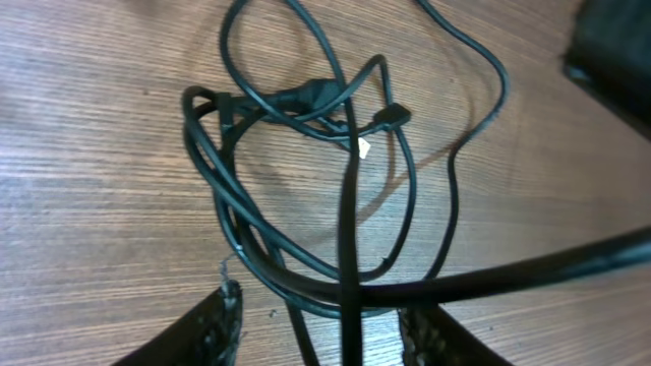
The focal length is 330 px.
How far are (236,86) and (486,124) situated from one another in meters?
0.22

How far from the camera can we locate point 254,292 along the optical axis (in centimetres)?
21.6

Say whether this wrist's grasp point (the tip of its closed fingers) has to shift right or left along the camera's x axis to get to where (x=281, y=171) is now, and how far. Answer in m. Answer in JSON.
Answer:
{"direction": "left", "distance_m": 0.028}

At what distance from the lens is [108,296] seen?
0.589 feet

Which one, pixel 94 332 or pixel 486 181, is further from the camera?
pixel 486 181

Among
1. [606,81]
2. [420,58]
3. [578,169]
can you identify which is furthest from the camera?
[578,169]

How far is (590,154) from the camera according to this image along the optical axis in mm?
370

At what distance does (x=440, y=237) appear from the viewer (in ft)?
0.93

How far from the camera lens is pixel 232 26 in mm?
193

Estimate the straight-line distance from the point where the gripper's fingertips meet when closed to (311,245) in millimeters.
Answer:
135

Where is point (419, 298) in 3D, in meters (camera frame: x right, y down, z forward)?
(0.023, 0.028, 0.080)

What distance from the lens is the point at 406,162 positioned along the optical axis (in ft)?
0.84

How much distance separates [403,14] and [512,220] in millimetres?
218

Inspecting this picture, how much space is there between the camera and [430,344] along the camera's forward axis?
71mm

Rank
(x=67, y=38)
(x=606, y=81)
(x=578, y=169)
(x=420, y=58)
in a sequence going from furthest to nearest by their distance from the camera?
1. (x=578, y=169)
2. (x=420, y=58)
3. (x=67, y=38)
4. (x=606, y=81)

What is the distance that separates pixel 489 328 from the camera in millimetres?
324

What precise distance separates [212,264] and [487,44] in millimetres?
283

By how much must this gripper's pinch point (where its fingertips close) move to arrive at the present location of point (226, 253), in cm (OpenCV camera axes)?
(-6.1, 1.0, 11.0)

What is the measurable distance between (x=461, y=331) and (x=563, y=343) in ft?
1.43

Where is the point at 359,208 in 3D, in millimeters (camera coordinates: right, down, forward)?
(25, 18, 244)

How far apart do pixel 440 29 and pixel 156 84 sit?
21.2 centimetres

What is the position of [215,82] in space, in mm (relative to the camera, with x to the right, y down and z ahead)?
(-65, -59, 192)

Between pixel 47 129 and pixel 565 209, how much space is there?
0.45 metres

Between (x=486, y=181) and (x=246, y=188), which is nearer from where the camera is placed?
(x=246, y=188)

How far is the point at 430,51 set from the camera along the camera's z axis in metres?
0.26

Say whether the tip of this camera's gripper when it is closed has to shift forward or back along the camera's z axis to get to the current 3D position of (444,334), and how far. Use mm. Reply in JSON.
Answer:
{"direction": "back", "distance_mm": 29}

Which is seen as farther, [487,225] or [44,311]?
[487,225]
